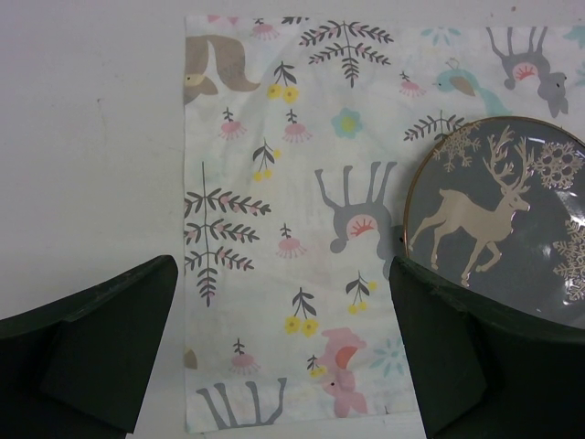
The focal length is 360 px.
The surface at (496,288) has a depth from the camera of 30.6cm.
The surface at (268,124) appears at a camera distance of 30.4cm.
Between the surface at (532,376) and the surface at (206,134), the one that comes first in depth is the surface at (532,376).
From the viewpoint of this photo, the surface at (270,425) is 28.4cm away.
